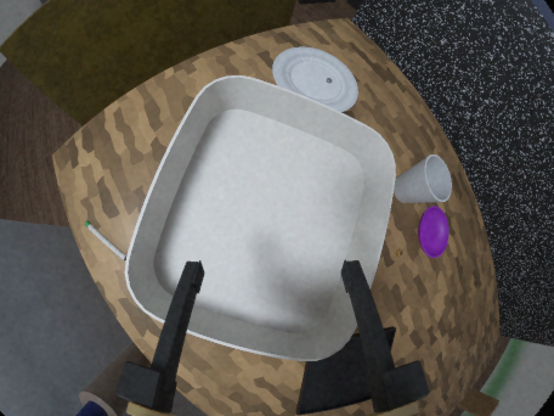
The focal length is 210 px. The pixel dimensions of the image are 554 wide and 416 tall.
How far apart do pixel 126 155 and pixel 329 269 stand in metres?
0.332

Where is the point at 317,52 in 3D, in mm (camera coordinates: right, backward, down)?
(78, -313, -285)

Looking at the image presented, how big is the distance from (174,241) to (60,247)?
0.487m

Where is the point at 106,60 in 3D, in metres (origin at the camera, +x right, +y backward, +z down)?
(-0.395, -0.290, -0.342)

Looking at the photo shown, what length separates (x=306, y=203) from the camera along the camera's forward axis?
0.282 metres

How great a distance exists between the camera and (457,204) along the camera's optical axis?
350mm

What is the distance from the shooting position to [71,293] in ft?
1.053

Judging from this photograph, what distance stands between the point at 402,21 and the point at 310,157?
44.7 centimetres

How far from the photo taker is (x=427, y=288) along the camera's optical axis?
31.0 cm

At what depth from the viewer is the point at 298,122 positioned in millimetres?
276

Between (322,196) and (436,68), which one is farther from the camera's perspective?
(436,68)

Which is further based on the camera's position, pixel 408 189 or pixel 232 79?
pixel 408 189

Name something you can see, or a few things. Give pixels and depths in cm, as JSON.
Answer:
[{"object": "plate", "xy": [314, 74], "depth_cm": 31.4}, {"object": "cup", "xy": [418, 185], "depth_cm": 25.1}, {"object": "tray", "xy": [338, 378], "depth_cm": 25.8}, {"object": "bin", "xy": [264, 219], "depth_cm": 26.9}, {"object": "pen", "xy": [105, 240], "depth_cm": 22.0}, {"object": "bowl", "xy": [433, 231], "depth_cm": 32.0}]

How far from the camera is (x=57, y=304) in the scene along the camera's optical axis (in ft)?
0.844

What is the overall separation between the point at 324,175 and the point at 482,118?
43.0cm

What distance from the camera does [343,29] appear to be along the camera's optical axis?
35.8cm

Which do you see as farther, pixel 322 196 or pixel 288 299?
pixel 322 196

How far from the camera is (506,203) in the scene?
12.47 inches
